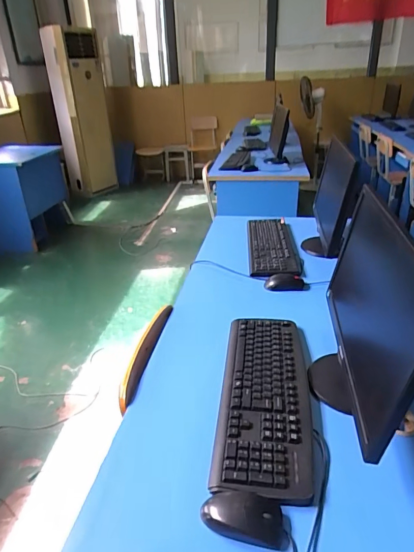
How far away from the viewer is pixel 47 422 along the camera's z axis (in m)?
1.764

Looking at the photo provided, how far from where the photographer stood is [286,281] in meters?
1.152

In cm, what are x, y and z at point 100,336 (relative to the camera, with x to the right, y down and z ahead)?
(-65.7, 37.1, 241.9)

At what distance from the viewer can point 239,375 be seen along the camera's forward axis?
0.793 metres

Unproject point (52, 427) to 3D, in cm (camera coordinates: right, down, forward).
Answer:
(-68.3, 67.0, 173.2)

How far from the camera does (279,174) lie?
2.490 metres

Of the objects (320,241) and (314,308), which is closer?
(314,308)

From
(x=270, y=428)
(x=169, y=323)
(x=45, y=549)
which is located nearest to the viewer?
(x=270, y=428)

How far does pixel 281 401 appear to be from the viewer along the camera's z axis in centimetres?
72.6

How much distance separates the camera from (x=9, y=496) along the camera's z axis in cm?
144.6

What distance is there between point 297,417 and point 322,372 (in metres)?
0.156

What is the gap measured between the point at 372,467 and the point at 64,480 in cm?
130.7

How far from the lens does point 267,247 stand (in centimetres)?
137.5

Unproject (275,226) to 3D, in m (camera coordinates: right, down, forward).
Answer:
(0.269, -0.193, 1.546)

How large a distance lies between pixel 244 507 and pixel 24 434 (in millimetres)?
1500

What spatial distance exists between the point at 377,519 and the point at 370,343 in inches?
18.26

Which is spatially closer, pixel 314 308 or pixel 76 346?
pixel 314 308

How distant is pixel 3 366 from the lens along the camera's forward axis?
2.147 m

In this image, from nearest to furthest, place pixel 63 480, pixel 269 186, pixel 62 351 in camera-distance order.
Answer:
pixel 63 480 → pixel 62 351 → pixel 269 186

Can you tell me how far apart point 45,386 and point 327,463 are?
1717 mm

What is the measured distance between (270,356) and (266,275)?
0.408 metres

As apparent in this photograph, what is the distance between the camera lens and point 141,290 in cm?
280.3

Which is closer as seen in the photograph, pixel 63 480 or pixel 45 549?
pixel 45 549
